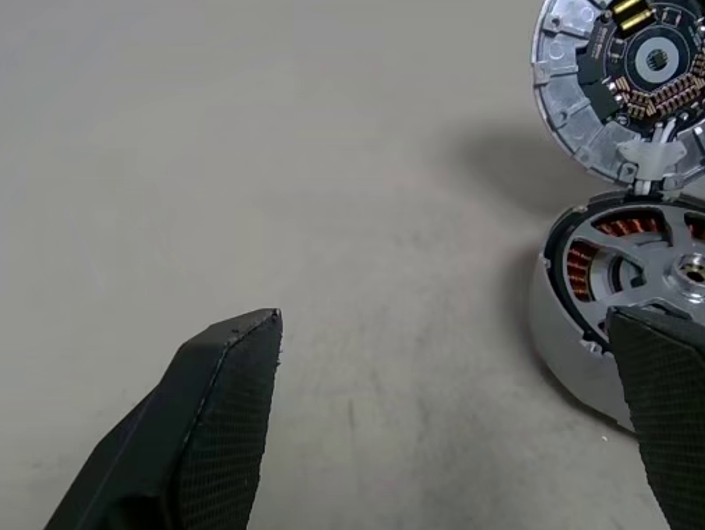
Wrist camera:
In camera coordinates, the lid at pixel 662,57 has a depth of 0.191 metres.
From the viewpoint of this photo, the motor housing at pixel 690,306 is 0.161 metres away.
The distance from the camera to the spot at 449,320 is 0.197 metres.
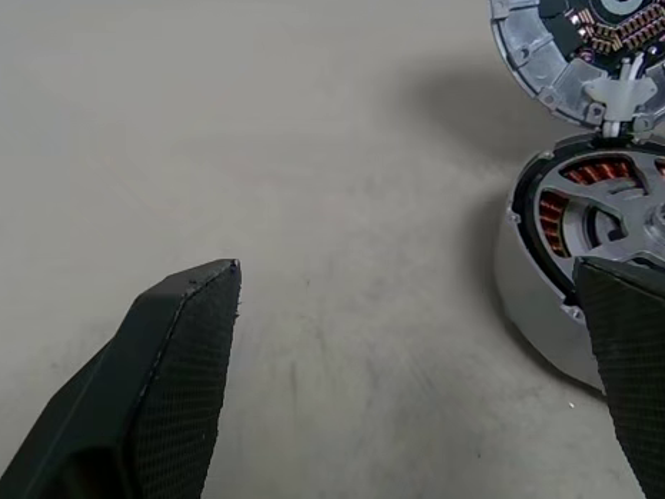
In camera coordinates, the spot at 366,326 has a depth of 0.179 metres.
From the viewpoint of this photo, the spot at 538,9 is 0.192 metres away.
The distance from the camera to the spot at 634,188 is 0.180 metres.
